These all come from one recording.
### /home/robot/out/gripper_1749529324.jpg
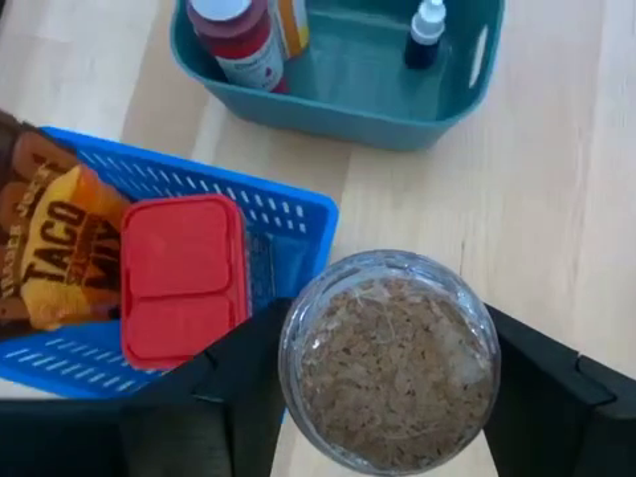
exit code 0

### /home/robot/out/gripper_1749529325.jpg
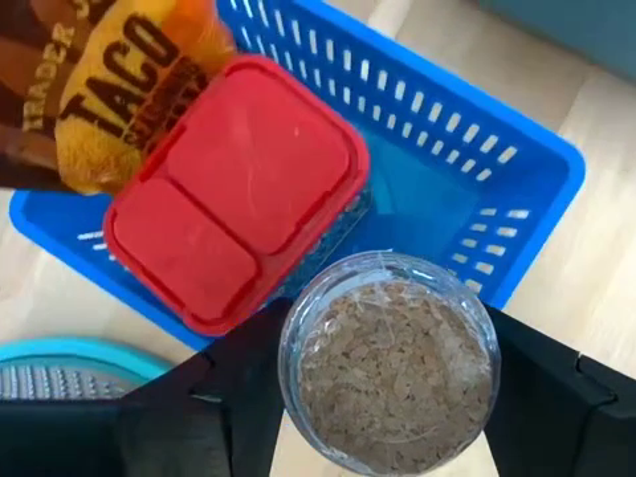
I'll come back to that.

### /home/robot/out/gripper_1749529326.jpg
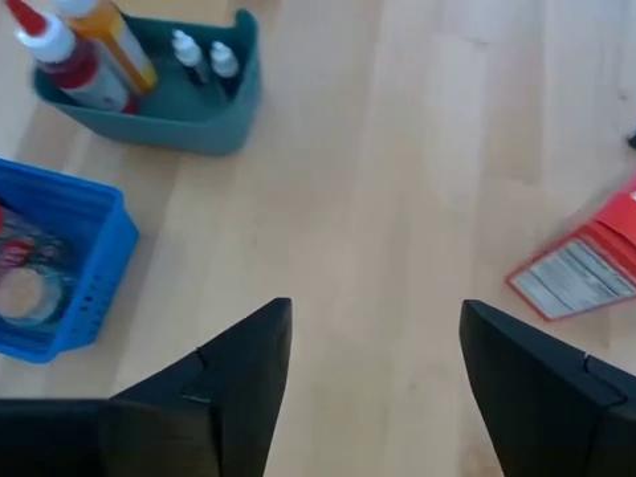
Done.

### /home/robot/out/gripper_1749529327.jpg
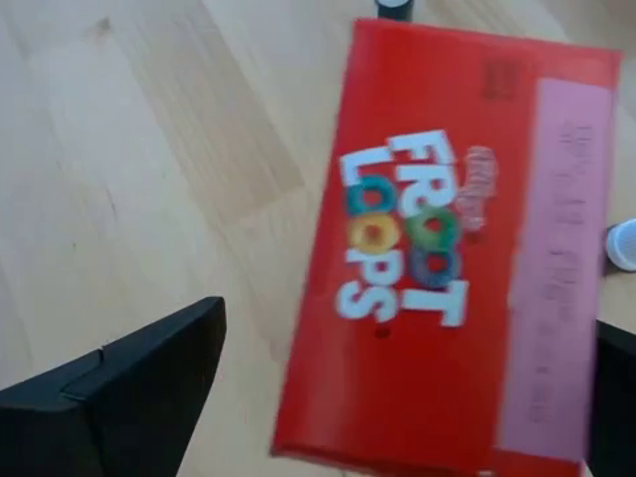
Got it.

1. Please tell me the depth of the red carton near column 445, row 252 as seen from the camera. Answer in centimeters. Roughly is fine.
6
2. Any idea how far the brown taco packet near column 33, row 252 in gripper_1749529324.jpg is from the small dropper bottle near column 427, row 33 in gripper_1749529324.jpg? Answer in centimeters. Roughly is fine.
21
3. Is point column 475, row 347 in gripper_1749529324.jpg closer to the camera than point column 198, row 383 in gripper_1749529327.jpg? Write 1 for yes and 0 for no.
1
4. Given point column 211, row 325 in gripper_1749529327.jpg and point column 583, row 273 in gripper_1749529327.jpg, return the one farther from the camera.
point column 211, row 325 in gripper_1749529327.jpg
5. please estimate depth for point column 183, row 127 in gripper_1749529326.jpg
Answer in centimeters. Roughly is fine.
29
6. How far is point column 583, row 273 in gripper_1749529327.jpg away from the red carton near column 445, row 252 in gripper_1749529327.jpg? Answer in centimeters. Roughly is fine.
2
